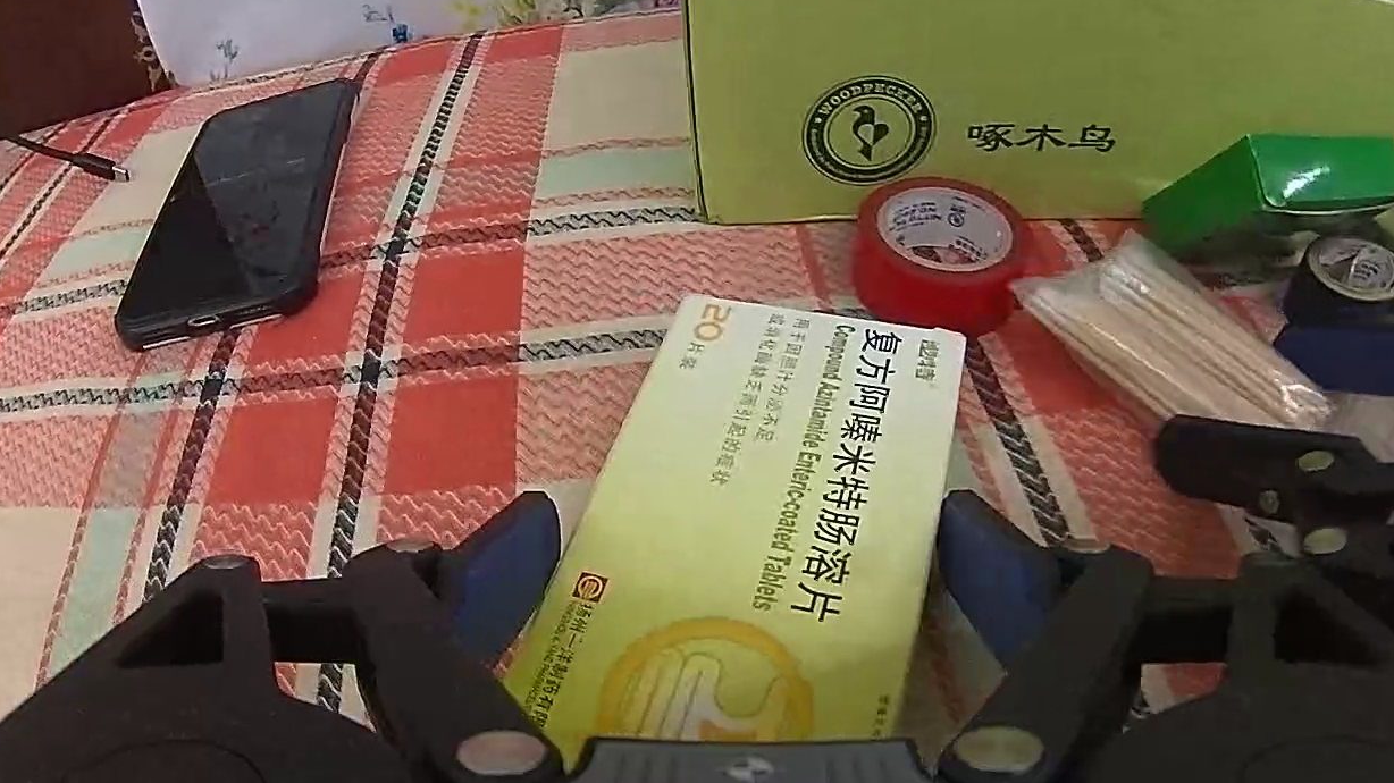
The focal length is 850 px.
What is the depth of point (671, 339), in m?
0.176
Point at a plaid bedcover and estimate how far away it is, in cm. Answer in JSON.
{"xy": [304, 441], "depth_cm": 18.9}
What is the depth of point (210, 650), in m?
0.078
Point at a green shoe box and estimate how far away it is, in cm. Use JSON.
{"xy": [1088, 78], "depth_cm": 21.0}
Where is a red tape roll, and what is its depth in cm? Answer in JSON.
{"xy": [934, 242], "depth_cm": 21.1}
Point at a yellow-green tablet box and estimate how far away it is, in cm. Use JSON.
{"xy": [760, 499], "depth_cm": 14.7}
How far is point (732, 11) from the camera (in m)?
0.196
